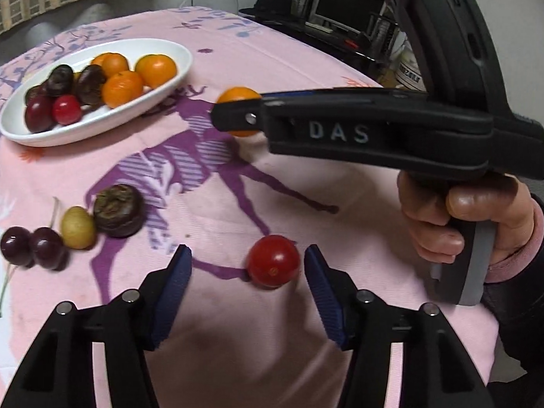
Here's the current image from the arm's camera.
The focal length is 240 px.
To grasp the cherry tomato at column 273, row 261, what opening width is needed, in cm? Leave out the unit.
3.0
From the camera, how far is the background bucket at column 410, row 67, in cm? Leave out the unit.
91.3
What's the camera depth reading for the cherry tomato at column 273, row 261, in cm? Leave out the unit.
11.7
